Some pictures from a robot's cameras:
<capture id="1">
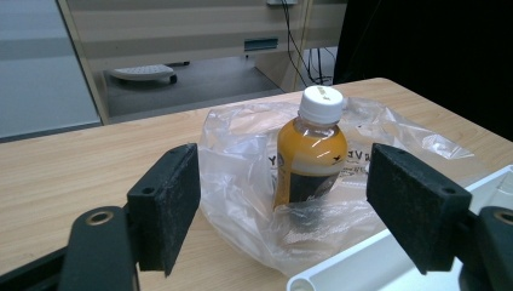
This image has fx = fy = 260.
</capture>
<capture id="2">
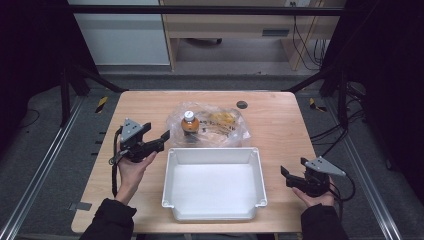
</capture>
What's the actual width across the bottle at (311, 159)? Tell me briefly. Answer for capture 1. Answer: 0.055 m wide.
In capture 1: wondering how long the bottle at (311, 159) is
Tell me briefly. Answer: That's around 0.089 m.
